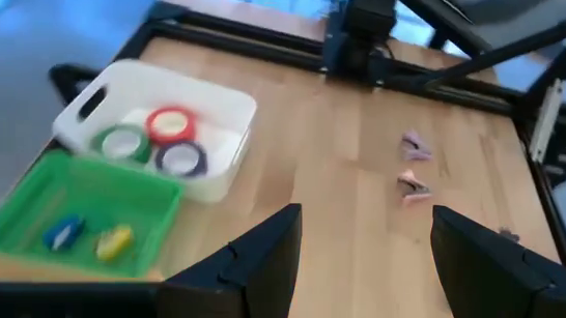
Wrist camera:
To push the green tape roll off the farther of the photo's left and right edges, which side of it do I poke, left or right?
left

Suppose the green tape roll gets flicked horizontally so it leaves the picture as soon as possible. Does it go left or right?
left

